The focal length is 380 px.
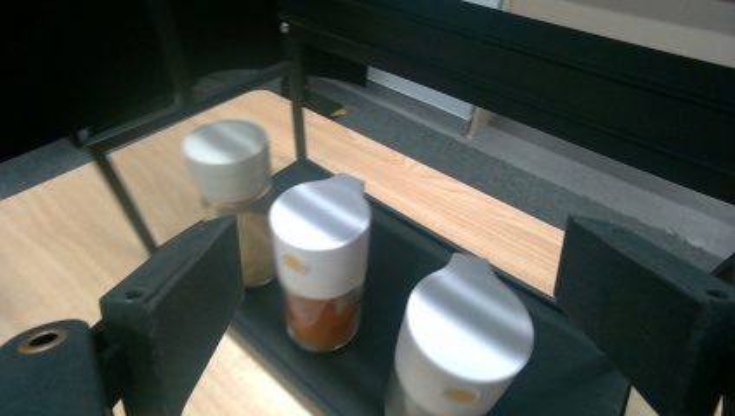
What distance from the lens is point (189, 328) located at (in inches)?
2.86

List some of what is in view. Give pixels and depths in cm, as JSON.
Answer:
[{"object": "grey jar", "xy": [463, 338], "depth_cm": 17.7}]

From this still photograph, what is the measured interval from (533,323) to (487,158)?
142.7cm

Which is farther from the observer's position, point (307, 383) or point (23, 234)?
point (23, 234)

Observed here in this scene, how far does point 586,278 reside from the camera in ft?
0.290

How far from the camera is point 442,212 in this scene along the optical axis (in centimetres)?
43.6

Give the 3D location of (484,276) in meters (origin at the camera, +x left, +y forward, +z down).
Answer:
(-0.065, 0.207, 0.037)

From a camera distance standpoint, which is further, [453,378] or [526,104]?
[526,104]

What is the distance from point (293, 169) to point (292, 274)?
25.9 centimetres

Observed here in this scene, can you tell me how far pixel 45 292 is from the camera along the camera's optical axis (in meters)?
0.342

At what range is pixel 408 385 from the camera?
200 mm

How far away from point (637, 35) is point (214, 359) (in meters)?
1.449

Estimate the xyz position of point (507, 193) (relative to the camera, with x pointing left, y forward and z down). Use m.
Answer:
(-0.557, 1.501, -0.060)

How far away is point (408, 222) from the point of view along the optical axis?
403 millimetres

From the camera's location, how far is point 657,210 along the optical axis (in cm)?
147.0

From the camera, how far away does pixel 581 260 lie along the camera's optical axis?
9.0 centimetres

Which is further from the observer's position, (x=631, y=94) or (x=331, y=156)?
(x=331, y=156)

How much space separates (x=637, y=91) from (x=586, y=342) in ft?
0.685
